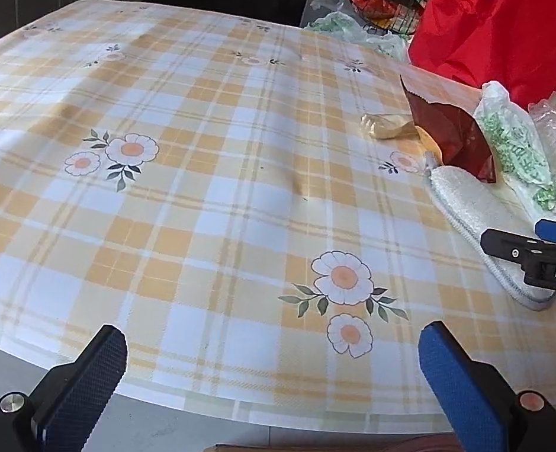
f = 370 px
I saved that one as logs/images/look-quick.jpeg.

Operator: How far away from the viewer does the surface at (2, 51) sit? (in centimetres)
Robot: Its depth is about 32.2 cm.
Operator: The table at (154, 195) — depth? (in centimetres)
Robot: Roughly 22.1 cm from the viewpoint.
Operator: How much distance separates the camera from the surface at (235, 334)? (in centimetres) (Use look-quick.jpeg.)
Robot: 17.2 cm or so.
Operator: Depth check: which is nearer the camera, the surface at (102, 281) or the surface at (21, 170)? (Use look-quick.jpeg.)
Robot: The nearer one is the surface at (102, 281).
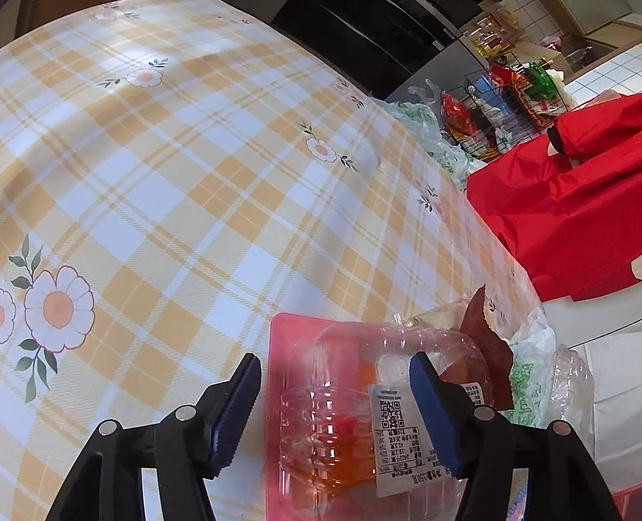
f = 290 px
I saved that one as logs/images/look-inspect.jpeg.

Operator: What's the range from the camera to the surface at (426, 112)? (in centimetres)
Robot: Estimated at 100.9 cm.
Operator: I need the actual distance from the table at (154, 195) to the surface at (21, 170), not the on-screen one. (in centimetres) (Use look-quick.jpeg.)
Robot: 10.3 cm or so.
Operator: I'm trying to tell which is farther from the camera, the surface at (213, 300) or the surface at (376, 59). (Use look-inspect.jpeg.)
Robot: Probably the surface at (376, 59).
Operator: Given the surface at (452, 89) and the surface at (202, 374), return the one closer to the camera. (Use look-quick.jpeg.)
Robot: It looks like the surface at (202, 374) is nearer.
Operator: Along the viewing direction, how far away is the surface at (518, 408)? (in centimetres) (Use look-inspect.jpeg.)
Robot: It's about 20.7 cm away.
